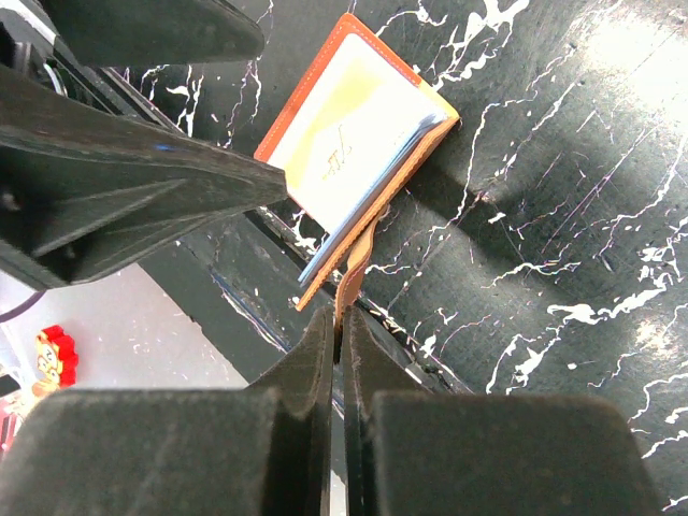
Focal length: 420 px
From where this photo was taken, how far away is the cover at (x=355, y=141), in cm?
That's 24 cm.
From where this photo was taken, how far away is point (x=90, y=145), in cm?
That's 10 cm.
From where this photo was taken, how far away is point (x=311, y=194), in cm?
That's 26 cm.
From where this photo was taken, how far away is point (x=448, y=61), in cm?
That's 21 cm.
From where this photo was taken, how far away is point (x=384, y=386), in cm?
That's 8 cm.
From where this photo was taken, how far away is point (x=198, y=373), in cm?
That's 38 cm.
